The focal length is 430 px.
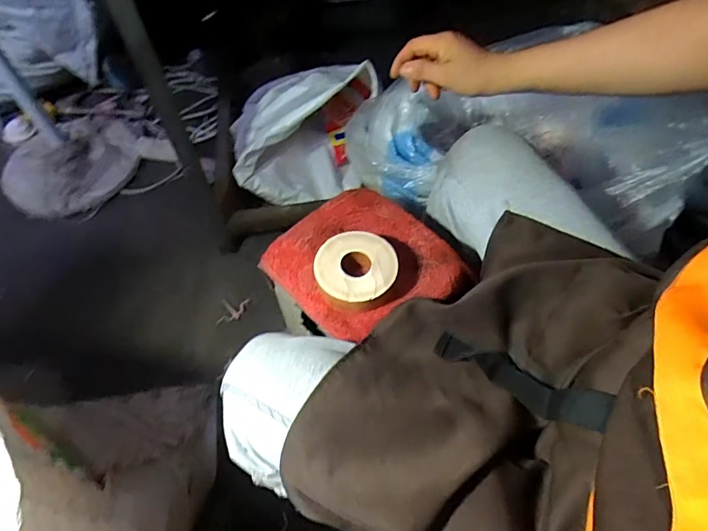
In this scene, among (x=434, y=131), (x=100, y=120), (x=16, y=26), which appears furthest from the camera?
(x=100, y=120)

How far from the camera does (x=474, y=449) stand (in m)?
0.38

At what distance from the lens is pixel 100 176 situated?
124.6 centimetres

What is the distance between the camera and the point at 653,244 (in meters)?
0.63

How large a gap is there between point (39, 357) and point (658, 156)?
114.3cm

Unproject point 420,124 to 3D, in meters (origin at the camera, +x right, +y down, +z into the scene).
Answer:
(0.107, -0.229, 0.704)

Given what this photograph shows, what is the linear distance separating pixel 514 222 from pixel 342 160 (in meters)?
0.69

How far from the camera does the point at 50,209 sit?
3.804ft

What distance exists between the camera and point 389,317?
1.622 ft

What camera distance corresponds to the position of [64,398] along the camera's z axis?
856 millimetres

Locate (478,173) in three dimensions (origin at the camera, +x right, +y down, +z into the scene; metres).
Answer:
(0.155, -0.115, 0.539)

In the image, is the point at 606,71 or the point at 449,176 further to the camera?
the point at 449,176

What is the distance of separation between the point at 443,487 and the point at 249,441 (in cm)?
19.7

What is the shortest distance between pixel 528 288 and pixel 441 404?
0.17 metres

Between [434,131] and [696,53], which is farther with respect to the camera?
[434,131]

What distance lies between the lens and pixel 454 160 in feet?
1.93

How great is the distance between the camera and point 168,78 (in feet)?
4.73

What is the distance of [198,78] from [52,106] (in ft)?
1.44

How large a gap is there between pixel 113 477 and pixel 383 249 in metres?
0.46

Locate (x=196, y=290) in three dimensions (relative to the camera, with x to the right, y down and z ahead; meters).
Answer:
(-0.359, 0.057, 0.992)

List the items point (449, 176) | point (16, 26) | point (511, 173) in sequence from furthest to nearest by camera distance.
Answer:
1. point (16, 26)
2. point (449, 176)
3. point (511, 173)

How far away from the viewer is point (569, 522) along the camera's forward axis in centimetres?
33.2

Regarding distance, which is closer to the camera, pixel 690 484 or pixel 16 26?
pixel 690 484
